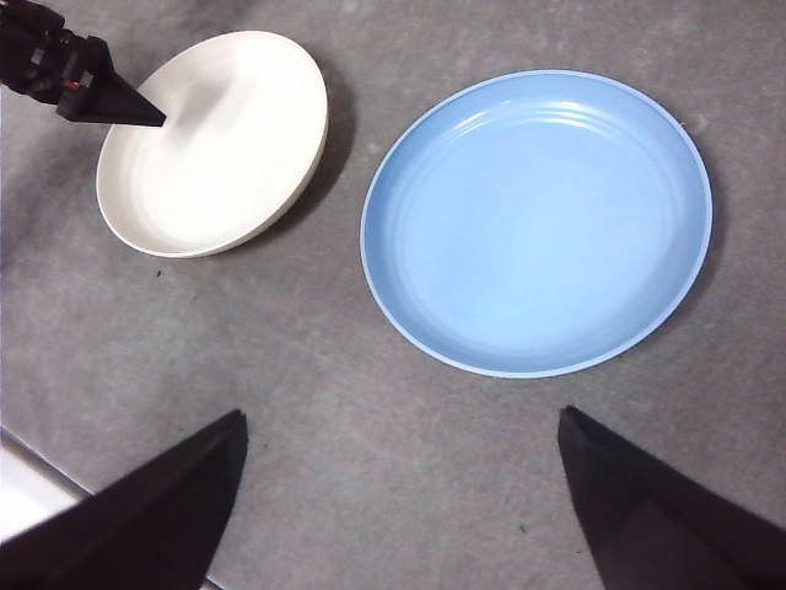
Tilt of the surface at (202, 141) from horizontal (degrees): 3
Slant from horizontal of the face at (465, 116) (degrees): 42
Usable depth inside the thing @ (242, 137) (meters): 0.023
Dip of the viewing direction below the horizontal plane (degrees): 62
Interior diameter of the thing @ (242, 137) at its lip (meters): 0.186
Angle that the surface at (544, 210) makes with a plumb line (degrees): 88
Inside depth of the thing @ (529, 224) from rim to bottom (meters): 0.021
